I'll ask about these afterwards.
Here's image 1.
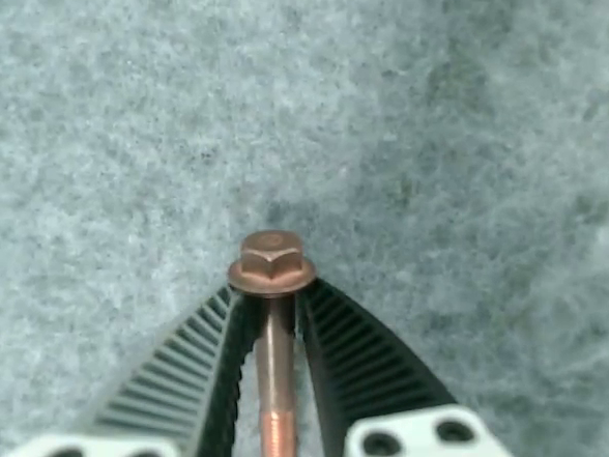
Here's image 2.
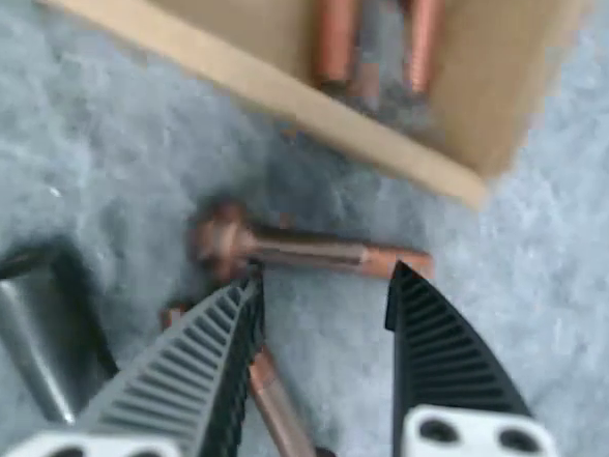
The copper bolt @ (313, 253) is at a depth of 5 inches.
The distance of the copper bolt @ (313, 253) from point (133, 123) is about 2 inches.
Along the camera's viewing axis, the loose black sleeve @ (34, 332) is 4 inches out.
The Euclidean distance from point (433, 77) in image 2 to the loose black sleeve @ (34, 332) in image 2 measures 4 inches.
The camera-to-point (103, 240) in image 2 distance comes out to 4 inches.
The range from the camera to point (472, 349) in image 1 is 5 inches.
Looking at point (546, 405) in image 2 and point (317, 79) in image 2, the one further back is point (546, 405) in image 2.
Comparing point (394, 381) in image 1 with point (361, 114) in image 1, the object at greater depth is point (361, 114) in image 1.
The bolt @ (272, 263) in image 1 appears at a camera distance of 4 inches.
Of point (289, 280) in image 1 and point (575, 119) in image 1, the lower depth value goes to point (289, 280) in image 1.
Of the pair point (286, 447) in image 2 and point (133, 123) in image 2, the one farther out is point (286, 447) in image 2.
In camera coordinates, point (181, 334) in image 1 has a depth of 4 inches.
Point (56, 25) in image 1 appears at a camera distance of 5 inches.
